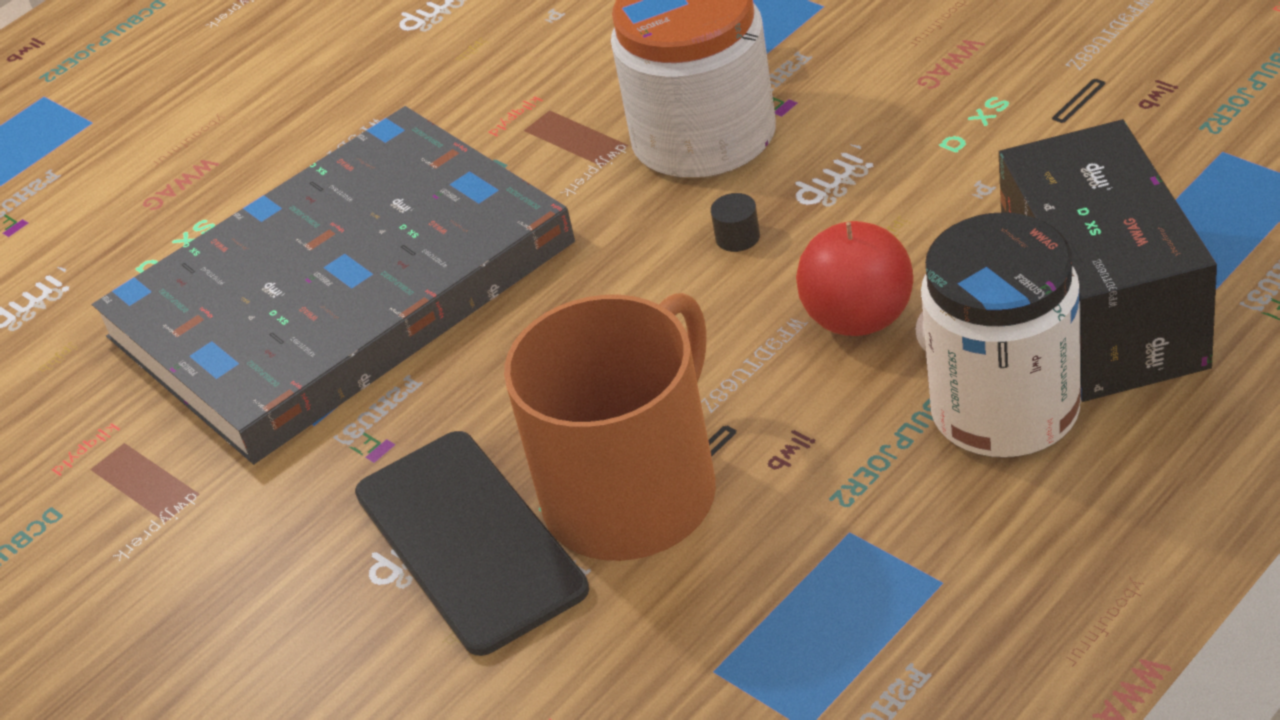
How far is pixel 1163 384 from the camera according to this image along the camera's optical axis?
106.7 cm

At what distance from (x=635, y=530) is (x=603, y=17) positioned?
1.559 feet

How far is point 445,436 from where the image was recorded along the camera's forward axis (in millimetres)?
1109

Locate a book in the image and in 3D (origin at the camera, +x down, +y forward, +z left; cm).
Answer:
(332, 280), at (-4.5, 118.8, 17.5)

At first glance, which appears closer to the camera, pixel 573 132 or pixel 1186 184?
pixel 1186 184

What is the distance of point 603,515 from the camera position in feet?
3.331

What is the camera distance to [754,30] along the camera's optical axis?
47.33 inches

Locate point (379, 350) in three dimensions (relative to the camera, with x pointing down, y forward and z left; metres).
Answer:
(-0.005, 1.152, 0.144)

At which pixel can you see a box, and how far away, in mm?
[1119,255], 1034 mm

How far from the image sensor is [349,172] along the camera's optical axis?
1.259m

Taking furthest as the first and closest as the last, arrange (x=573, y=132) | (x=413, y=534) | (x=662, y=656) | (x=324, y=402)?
(x=573, y=132) → (x=324, y=402) → (x=413, y=534) → (x=662, y=656)

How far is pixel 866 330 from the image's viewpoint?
1.105 meters

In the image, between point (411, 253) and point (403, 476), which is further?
point (411, 253)

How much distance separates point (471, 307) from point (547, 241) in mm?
60

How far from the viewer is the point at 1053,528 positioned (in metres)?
1.010

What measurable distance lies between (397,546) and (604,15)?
470 mm

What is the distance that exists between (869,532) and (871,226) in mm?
176

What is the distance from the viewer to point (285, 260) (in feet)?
3.961

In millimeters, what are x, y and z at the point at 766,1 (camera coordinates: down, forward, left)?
(-235, 1366, -83)
